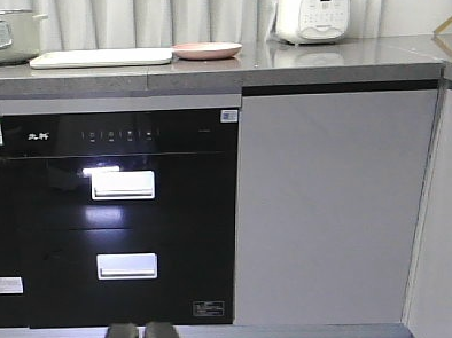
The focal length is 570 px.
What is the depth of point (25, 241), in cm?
153.5
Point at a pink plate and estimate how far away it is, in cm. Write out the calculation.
Pixel: (192, 52)
Endpoints: (173, 51), (238, 51)
Size in pixels = 238 - 173 = 65 px
Real size ≈ 17.1 cm
Depth = focal length × real size / size in pixels = 570 × 17.1 / 65 = 150.0 cm
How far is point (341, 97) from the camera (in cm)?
136.0
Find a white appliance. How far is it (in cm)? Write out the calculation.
Pixel: (314, 1)
Endpoints: (278, 5), (349, 5)
Size in pixels = 349 - 278 = 71 px
Real size ≈ 20.9 cm
Depth = focal length × real size / size in pixels = 570 × 20.9 / 71 = 167.8 cm
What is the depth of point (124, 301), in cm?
160.7
